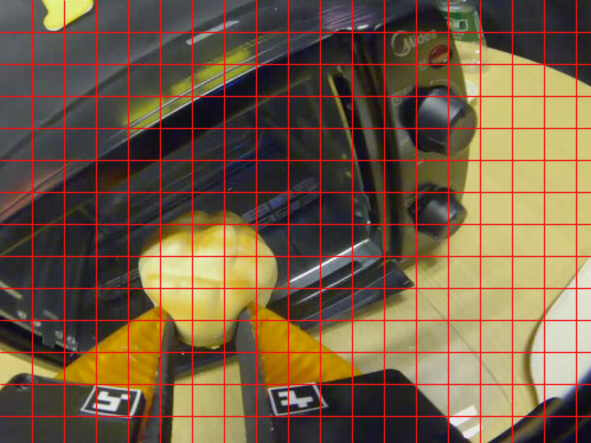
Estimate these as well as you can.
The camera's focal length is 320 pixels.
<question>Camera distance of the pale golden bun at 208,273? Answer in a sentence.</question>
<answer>I'd estimate 13.4 centimeters.</answer>
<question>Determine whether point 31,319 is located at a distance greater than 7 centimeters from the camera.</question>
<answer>Yes.</answer>
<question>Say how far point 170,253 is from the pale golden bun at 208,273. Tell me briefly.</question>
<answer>Best guess: 2.1 centimeters.</answer>
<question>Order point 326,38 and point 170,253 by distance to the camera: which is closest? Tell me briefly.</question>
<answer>point 326,38</answer>
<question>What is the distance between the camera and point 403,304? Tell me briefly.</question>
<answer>Approximately 22.2 centimeters.</answer>
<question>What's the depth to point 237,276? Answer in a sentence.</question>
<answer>I'd estimate 14.0 centimeters.</answer>
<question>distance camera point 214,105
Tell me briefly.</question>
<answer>Maybe 10.0 centimeters.</answer>
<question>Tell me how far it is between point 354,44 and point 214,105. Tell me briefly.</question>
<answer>Straight line: 6.7 centimeters.</answer>
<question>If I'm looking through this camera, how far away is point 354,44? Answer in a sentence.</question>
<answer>The camera is 10.8 centimeters from point 354,44.</answer>
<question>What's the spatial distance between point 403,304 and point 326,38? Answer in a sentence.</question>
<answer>My estimate is 20.5 centimeters.</answer>
